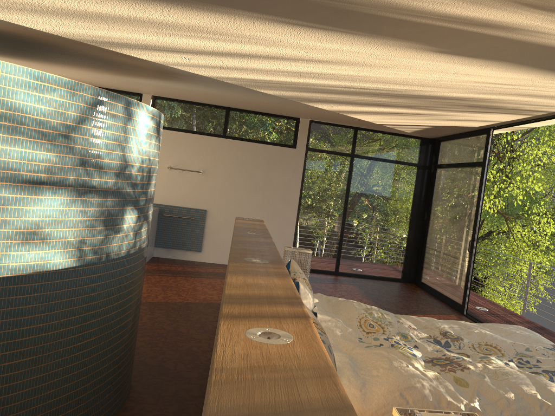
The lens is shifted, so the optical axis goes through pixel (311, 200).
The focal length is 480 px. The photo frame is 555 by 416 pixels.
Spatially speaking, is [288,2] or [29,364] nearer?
[288,2]

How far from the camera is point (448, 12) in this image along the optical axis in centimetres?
169

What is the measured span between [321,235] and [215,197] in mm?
1817

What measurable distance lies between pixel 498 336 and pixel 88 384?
248 centimetres

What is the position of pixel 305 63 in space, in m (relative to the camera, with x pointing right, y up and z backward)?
(-0.03, 0.70, -2.42)

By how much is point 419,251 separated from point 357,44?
6.50m

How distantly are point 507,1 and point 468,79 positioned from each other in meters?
1.40

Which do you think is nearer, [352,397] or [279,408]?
[279,408]

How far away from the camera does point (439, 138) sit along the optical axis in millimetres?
7845

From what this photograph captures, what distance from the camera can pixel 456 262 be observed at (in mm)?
6721

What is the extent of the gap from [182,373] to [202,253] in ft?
14.1

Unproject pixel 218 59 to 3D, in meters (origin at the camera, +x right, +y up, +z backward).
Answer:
(-0.45, 0.68, -2.30)

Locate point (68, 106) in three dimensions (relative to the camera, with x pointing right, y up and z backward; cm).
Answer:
(-102, 40, -201)

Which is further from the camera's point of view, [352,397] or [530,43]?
[530,43]

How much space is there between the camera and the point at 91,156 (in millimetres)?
2151

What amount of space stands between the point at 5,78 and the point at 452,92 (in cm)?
271

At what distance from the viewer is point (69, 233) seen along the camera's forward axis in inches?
82.6

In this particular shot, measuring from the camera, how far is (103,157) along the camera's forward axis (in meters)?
2.22

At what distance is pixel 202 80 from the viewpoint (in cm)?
306

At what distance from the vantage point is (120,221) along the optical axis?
2410 mm

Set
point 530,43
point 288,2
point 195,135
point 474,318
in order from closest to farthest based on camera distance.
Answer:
point 288,2 → point 530,43 → point 474,318 → point 195,135

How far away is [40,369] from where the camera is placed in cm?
206

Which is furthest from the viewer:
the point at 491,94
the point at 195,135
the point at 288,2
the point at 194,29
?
the point at 195,135
